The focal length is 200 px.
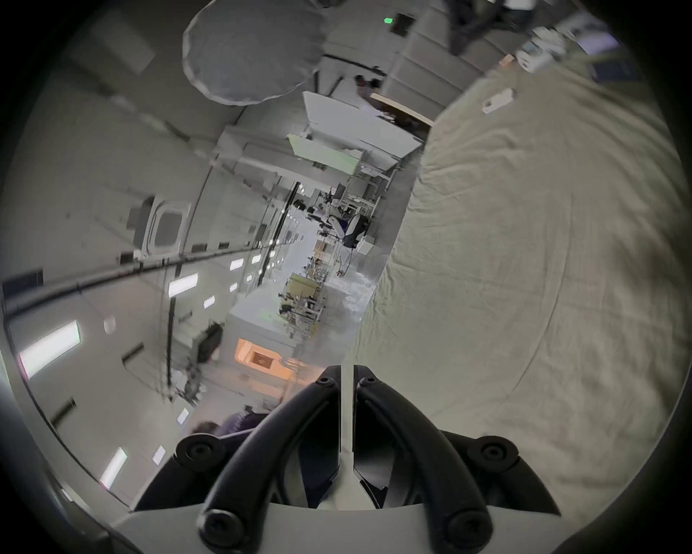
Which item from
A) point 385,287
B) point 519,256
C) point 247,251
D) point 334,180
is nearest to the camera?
point 519,256

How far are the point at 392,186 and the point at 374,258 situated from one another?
57.47 inches

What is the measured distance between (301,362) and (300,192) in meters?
5.80

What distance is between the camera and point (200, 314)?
6295 mm

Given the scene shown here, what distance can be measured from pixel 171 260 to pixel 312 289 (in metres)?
4.70

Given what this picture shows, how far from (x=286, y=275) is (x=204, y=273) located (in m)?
3.08

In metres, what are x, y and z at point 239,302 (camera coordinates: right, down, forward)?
(-4.056, 0.939, 7.078)

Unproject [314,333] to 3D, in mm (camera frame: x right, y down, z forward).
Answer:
(-905, 1562, 5606)

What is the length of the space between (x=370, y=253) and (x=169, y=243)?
11.324ft

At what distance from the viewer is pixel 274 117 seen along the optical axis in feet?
17.76

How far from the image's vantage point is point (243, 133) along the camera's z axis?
194.95 inches

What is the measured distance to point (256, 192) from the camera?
6.94m

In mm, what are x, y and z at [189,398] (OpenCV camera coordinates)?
(-5731, 4401, 5192)

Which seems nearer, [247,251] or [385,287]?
[385,287]

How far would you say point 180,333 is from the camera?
18.296 ft

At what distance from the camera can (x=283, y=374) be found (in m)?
6.94

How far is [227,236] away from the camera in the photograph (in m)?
6.92

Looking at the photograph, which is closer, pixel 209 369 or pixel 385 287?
pixel 385 287

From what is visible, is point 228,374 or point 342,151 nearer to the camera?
point 342,151

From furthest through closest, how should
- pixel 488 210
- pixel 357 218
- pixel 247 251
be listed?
pixel 247 251
pixel 357 218
pixel 488 210

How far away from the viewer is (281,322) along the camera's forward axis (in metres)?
7.21

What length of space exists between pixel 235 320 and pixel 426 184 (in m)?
7.49

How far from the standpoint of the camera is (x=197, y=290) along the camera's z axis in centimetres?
600.6
